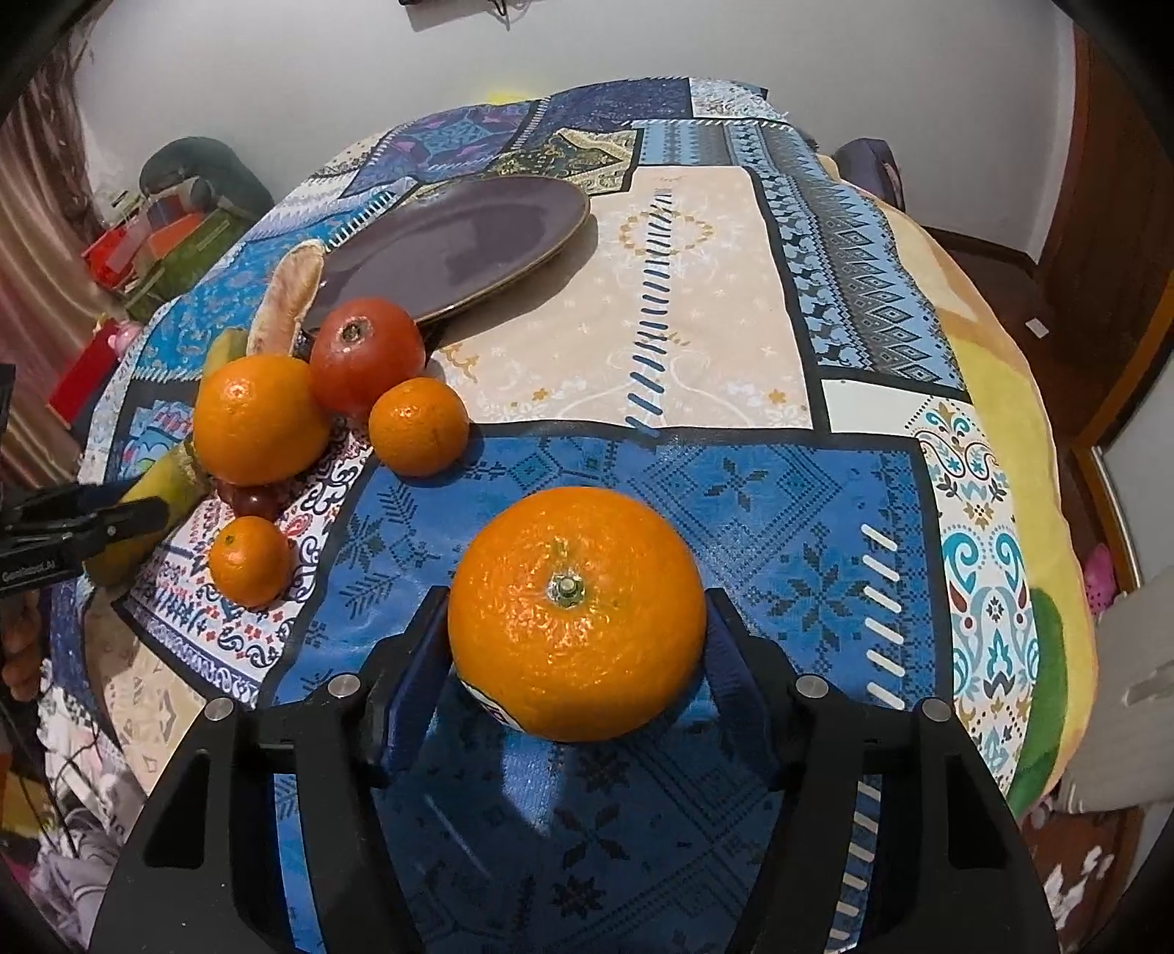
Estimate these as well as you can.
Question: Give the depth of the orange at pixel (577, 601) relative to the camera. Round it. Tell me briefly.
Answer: Somewhere near 9 cm.

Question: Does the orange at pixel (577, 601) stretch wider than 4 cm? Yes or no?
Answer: yes

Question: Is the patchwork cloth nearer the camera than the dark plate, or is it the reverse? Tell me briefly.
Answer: Looks like the patchwork cloth.

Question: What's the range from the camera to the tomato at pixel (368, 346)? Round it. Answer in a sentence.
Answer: The tomato at pixel (368, 346) sits about 15 cm away.

